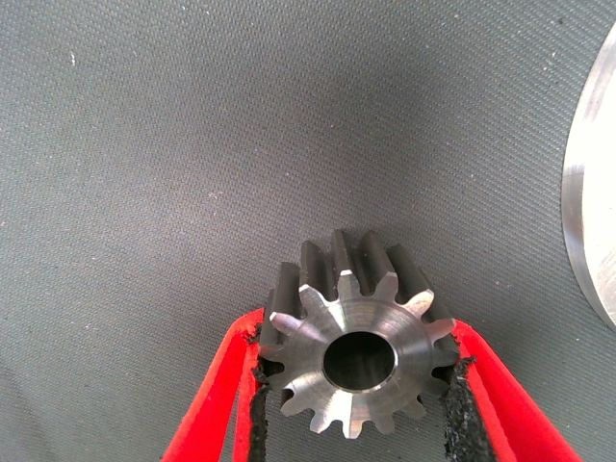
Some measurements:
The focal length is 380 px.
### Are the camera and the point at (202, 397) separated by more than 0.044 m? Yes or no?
Yes.

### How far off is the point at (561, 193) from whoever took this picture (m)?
0.090 m.

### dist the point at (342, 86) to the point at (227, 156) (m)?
0.030 m.

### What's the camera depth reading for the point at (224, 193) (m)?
0.090 m.

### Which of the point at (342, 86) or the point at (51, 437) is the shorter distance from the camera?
The point at (342, 86).

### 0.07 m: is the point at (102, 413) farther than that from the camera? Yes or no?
Yes.

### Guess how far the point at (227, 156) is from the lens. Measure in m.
0.087 m.

